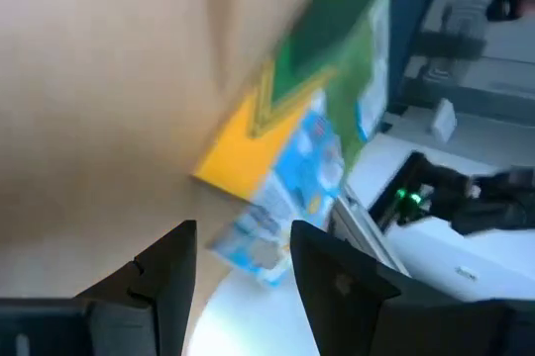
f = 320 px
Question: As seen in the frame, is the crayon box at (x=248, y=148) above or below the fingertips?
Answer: Above

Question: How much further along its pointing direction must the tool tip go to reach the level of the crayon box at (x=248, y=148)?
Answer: 0.032 metres

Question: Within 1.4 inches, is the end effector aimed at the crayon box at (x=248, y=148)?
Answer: Yes

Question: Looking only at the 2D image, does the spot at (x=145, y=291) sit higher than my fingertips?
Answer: No

